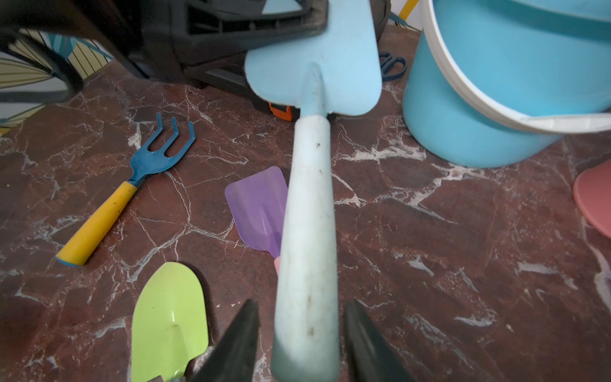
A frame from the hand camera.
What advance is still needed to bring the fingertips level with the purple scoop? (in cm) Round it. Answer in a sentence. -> Moving straight along its axis, the tool tip reaches the level of the purple scoop after 17 cm.
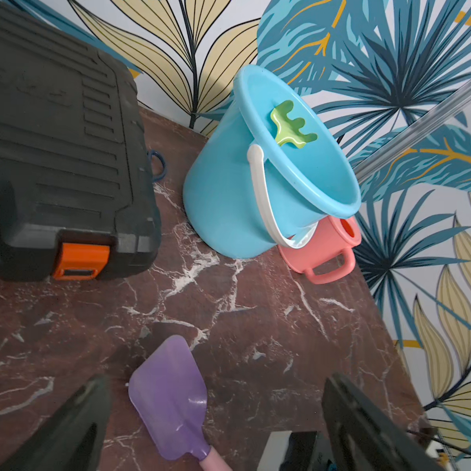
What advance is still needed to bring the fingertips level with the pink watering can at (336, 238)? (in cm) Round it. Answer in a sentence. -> Moving straight along its axis, the tool tip reaches the level of the pink watering can at (336, 238) after 33 cm.
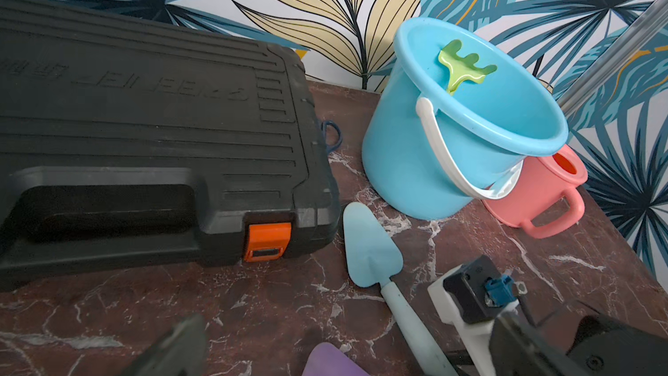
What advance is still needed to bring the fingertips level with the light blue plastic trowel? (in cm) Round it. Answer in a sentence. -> Moving straight along its axis, the tool tip reaches the level of the light blue plastic trowel after 20 cm.
